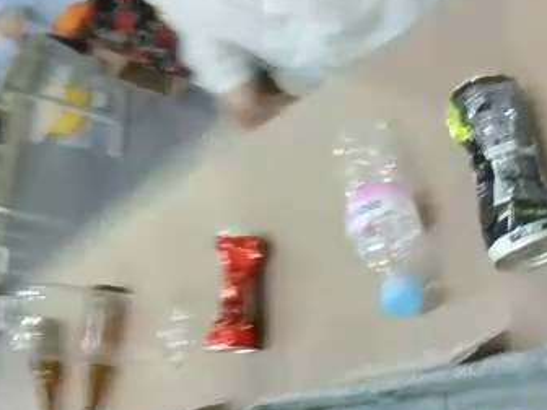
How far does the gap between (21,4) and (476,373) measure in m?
1.563

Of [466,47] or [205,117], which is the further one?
[205,117]

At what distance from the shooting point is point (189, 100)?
2.454 metres

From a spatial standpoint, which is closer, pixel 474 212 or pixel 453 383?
pixel 453 383

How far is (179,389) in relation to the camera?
66.9cm

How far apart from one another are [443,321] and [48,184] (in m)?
3.802

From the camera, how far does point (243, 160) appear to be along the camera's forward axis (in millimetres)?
683

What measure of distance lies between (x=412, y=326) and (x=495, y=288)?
0.077 metres

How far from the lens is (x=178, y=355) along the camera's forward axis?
0.688 m

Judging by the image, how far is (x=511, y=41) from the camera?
43.1cm

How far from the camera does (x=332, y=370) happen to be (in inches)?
19.27

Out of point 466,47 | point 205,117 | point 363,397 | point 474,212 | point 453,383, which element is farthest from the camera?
point 205,117

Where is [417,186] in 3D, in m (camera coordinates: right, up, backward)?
(0.116, 0.017, -0.470)

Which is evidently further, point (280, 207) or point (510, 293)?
point (280, 207)

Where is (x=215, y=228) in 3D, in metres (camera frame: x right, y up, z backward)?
(-0.068, -0.027, -0.692)

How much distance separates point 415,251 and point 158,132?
2.316m

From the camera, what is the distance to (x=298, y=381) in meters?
0.518

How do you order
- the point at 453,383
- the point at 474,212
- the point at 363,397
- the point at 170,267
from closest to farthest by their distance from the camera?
the point at 453,383, the point at 363,397, the point at 474,212, the point at 170,267

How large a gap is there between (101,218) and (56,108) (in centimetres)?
119.4

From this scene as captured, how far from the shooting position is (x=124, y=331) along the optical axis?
2.684ft

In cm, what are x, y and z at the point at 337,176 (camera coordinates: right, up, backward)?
(6.0, 2.7, -55.1)

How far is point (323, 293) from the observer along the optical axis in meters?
0.524

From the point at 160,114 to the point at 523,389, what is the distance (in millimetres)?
2464
